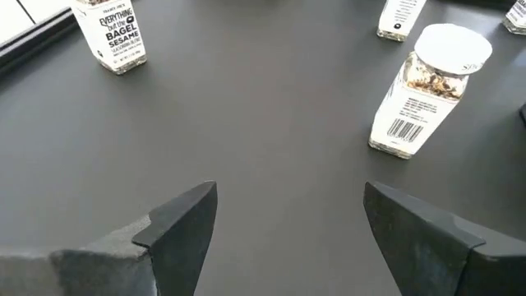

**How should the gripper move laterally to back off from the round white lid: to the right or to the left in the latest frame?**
Left

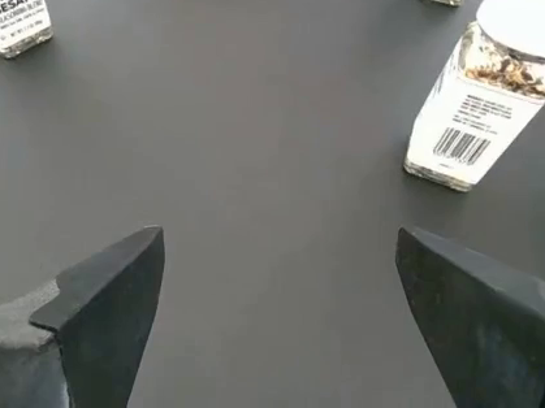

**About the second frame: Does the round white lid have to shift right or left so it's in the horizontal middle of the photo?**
Left

